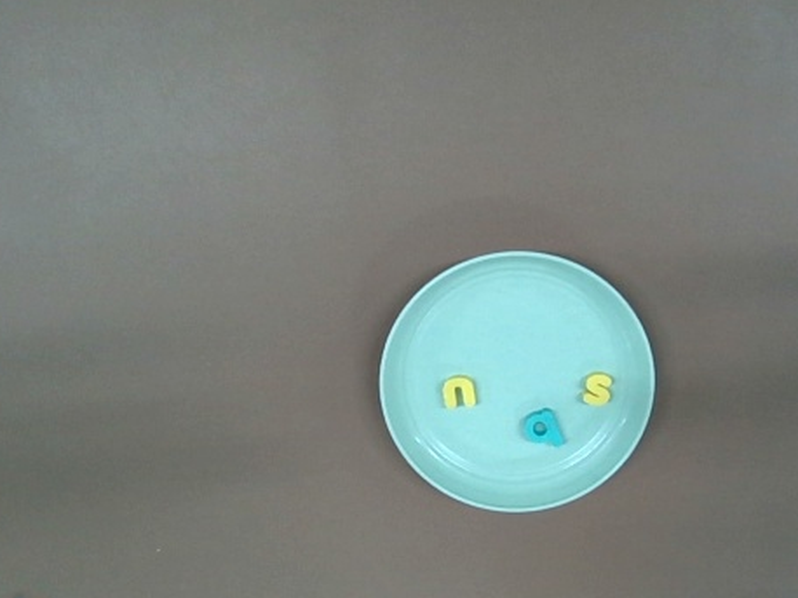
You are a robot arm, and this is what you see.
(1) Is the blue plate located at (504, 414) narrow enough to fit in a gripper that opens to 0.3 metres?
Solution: yes
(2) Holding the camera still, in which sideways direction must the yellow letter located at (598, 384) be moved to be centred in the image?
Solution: left
